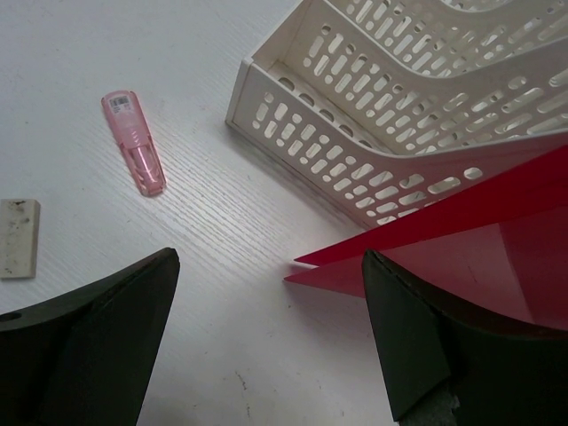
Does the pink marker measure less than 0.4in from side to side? no
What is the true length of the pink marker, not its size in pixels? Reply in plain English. I'd guess 3.4in.
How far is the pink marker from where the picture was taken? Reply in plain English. 10.5in from the camera.
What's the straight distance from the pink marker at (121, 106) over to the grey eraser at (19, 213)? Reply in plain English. Roughly 4.1in in a straight line.
